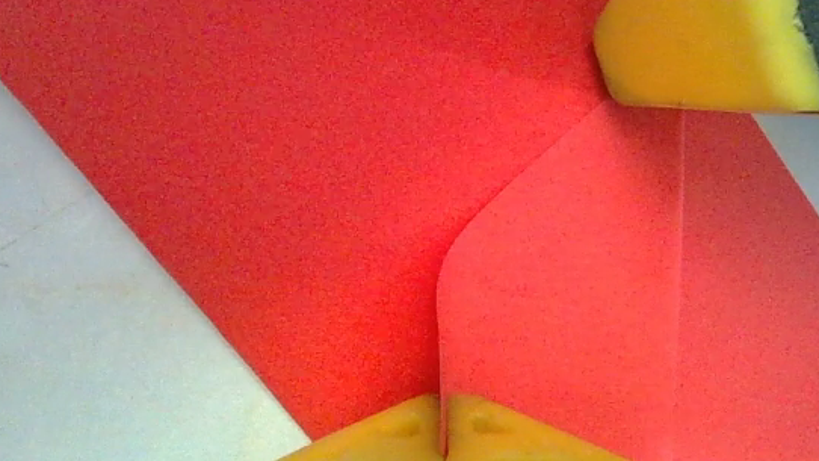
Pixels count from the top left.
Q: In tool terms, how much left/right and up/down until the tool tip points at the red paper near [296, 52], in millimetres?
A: left by 24 and up by 53
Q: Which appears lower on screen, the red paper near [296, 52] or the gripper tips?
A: the gripper tips
